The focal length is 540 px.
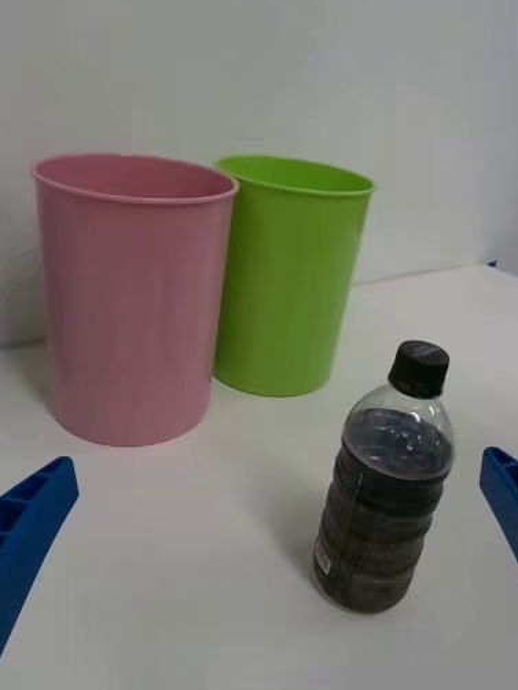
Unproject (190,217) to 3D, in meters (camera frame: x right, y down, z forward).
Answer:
(-0.050, -0.093, 0.393)

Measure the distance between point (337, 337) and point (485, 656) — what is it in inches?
12.96

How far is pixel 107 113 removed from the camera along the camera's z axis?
0.536 meters

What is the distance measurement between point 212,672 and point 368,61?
680mm

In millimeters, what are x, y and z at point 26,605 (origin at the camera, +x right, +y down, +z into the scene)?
(-144, 161, 348)

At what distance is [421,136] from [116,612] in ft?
2.416

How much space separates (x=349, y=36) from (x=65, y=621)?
66.6 cm

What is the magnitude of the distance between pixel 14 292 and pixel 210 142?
0.271 m

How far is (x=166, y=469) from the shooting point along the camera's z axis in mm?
465

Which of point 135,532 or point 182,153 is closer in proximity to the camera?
point 135,532

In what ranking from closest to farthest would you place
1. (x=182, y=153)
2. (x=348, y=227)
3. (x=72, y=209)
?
(x=72, y=209), (x=348, y=227), (x=182, y=153)

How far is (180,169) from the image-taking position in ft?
1.668

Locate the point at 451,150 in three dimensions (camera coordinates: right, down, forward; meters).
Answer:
(0.311, -0.315, 0.843)

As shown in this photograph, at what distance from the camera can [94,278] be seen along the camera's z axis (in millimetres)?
404

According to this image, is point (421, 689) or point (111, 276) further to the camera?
point (111, 276)

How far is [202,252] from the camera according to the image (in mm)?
420

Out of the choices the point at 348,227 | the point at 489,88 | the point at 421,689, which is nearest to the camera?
the point at 421,689

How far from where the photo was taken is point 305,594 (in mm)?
371

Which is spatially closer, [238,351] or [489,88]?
[238,351]

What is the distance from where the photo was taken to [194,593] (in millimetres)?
366

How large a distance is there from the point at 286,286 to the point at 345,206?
0.303ft

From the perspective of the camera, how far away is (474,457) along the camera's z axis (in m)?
0.521

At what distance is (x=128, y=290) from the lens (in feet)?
1.336
